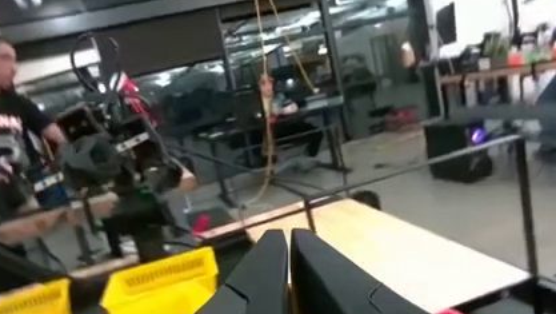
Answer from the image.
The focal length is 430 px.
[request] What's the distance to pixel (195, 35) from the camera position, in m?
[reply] 4.22 metres
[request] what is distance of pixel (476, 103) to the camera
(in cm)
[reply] 375 centimetres
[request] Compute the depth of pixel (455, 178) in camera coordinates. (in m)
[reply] 3.51 metres
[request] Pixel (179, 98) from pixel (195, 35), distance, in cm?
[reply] 62 centimetres
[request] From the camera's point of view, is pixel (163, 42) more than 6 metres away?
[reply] nope
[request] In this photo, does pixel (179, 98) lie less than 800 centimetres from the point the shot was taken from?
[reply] yep
